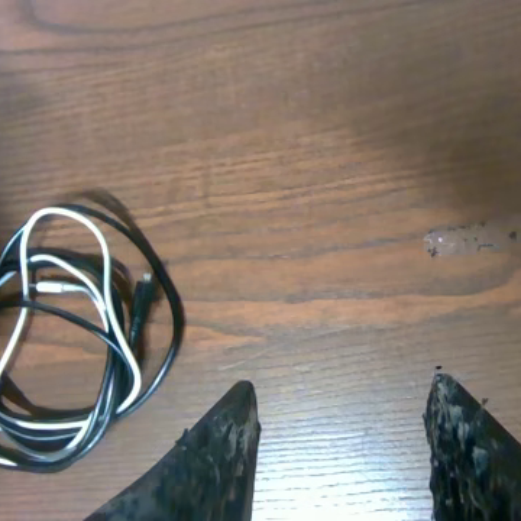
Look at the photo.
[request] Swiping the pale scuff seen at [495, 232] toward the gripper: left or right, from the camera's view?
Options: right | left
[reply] left
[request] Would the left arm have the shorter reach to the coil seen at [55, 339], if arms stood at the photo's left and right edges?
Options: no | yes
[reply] yes
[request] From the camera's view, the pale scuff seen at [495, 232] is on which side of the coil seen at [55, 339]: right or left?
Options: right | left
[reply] right
